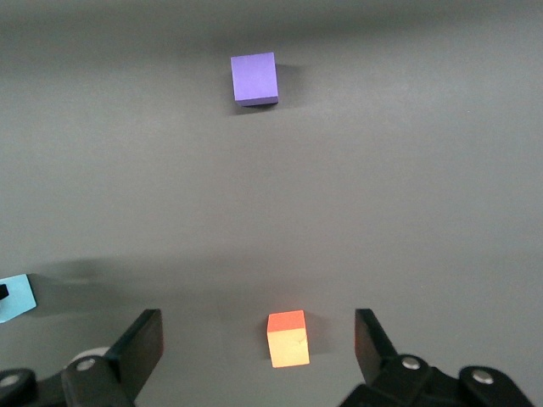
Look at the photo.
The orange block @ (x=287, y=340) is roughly 6.4 centimeters across.
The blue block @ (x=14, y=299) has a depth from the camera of 54.1 centimeters.
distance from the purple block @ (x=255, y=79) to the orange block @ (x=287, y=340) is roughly 39.5 centimeters
